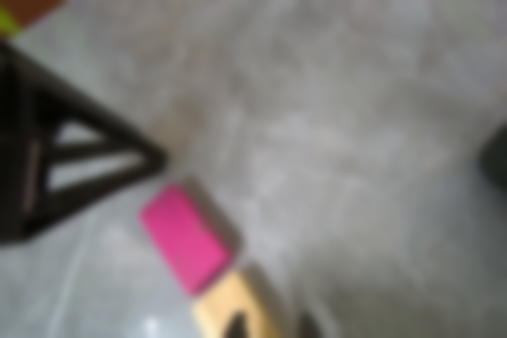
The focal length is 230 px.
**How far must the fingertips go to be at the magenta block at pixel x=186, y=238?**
6.7cm

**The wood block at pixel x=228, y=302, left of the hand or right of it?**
left

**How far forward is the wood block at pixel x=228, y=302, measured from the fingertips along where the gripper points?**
1.8cm

